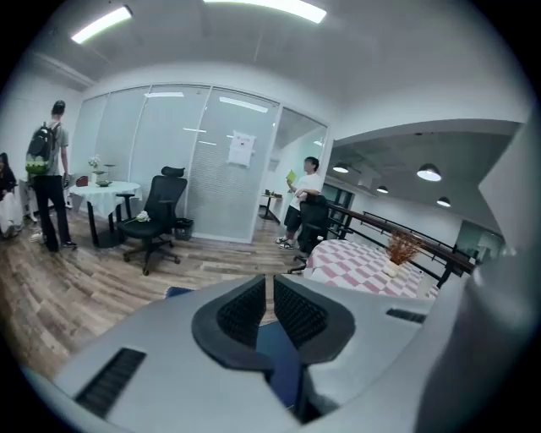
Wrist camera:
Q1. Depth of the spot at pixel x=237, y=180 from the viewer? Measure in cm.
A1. Maybe 189 cm.

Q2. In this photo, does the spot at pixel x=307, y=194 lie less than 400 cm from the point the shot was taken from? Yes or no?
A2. yes

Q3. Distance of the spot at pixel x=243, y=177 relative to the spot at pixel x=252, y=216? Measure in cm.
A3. Best guess: 65 cm.

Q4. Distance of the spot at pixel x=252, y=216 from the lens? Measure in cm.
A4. About 212 cm from the camera.

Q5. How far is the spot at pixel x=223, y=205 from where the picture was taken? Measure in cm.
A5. About 195 cm from the camera.

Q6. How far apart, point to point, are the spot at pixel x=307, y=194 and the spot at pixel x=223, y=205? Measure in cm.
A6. 130 cm

